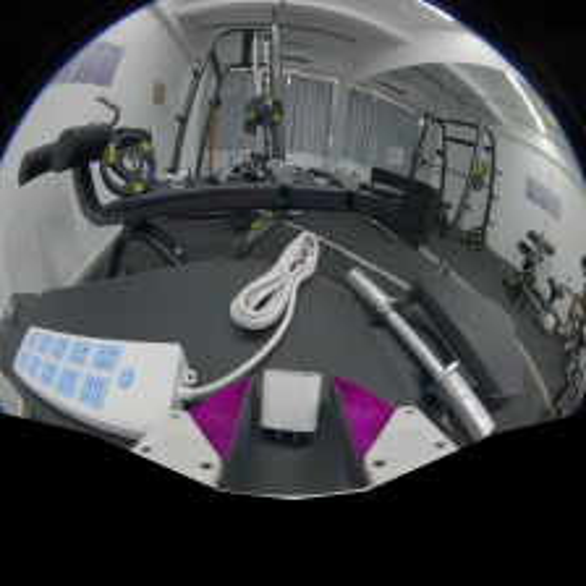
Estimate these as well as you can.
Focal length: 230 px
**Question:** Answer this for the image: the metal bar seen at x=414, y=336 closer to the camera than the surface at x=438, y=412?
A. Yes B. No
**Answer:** B. No

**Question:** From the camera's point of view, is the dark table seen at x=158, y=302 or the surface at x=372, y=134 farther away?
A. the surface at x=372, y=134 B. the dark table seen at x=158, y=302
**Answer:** A. the surface at x=372, y=134

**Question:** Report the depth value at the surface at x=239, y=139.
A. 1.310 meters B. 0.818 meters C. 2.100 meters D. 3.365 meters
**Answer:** D. 3.365 meters

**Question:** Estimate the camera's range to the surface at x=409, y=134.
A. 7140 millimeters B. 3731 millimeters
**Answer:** B. 3731 millimeters

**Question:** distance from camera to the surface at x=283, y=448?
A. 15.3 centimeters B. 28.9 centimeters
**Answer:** A. 15.3 centimeters

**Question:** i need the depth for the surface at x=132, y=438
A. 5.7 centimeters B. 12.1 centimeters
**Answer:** B. 12.1 centimeters

